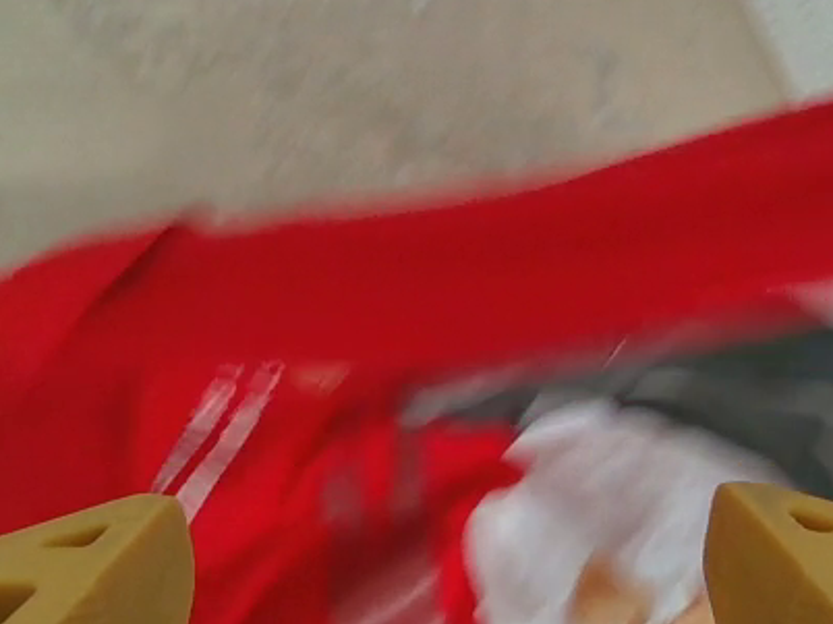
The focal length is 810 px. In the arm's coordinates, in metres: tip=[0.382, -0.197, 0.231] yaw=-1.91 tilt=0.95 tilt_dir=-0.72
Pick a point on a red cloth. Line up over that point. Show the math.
Red cloth: pixel (50, 390)
Spot straight below the gripper: (147, 551)
Error right in the image ≈ -0.039 m
Error up in the image ≈ 0.048 m
Image right, in the arm's axes = (cos(yaw), sin(yaw)) = (cos(-1.91), sin(-1.91)) = (-0.333, -0.943)
Image up, in the arm's axes = (-sin(yaw), cos(yaw)) = (0.943, -0.333)
Move = error right × image right + error up × image up = -0.039 × (-0.333, -0.943) + 0.048 × (0.943, -0.333) = (0.058, 0.021) m
Target = tip + move = (0.382, -0.197) + (0.058, 0.021) = (0.440, -0.176) m
Length of the move = √(0.058² + 0.021²) = 0.062 m
Lined up before the move (within 0.02 m)? 0.062 ≥ 0.02, so no
